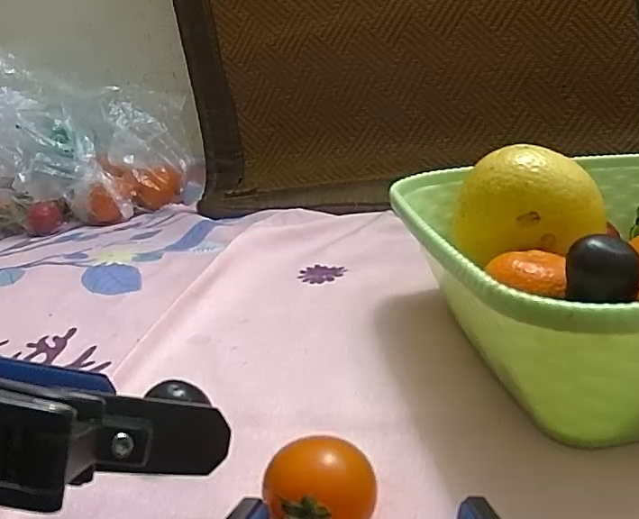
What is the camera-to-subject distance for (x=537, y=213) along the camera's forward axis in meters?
0.241

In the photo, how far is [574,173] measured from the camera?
0.244m

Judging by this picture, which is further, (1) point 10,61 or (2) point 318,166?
(1) point 10,61

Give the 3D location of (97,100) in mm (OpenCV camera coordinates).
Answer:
(-192, -142, 553)

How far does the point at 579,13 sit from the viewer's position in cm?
41.2

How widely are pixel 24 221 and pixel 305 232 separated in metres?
0.278

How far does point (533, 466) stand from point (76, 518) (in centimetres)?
13.5

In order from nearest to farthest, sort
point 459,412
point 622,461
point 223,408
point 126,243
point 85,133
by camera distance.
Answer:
point 622,461
point 459,412
point 223,408
point 126,243
point 85,133

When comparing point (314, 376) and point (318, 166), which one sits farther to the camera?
point (318, 166)

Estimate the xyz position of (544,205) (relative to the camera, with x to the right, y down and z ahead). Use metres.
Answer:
(0.083, -0.021, 0.241)

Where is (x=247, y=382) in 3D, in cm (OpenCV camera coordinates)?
(-2.7, 4.5, 24.3)

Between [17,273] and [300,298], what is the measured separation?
220 millimetres

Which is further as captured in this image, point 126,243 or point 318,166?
point 318,166

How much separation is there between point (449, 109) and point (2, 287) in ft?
1.075

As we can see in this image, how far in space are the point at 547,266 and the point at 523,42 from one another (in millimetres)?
271

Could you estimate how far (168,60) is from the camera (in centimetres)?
55.3

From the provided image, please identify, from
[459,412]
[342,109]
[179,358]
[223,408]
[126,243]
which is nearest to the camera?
[459,412]

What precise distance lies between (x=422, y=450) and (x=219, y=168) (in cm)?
40.6

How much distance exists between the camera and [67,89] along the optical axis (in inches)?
22.62

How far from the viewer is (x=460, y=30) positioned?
0.446 meters

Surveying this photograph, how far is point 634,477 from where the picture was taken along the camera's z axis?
0.164m

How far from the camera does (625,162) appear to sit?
30.4cm

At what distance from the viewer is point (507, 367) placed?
18.9 cm
